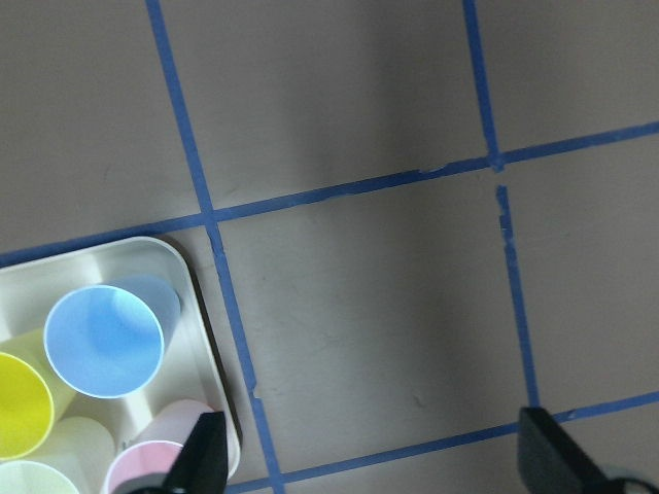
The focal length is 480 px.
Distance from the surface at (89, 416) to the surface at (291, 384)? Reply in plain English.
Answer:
It comes to 17 cm.
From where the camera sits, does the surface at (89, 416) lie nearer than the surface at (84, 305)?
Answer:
No
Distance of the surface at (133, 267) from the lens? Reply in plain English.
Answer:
It's roughly 39 cm from the lens.
